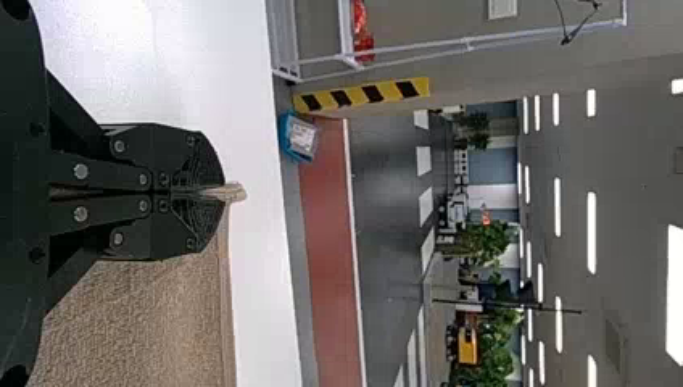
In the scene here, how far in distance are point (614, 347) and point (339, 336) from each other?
425.3 centimetres

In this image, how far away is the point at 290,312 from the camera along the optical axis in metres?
0.421

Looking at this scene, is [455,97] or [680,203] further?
[680,203]

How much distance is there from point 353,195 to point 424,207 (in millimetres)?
4217

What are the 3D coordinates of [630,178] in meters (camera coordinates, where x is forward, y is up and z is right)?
(4.030, 0.161, 3.375)

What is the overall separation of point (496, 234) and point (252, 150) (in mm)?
9611

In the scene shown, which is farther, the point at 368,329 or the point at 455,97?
the point at 368,329

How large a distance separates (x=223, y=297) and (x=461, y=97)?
2.065 m

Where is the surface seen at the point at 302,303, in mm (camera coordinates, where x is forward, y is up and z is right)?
(2157, -693, -245)

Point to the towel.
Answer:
(153, 321)

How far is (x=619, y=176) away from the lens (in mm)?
4340

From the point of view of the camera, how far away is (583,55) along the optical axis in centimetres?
154.2

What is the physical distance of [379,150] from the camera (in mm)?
4025

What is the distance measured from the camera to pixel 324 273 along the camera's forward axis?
2.507 meters

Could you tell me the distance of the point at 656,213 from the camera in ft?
11.316

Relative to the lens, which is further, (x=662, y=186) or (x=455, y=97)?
(x=662, y=186)

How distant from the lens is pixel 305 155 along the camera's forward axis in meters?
2.064

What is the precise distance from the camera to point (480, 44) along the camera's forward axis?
5.524ft
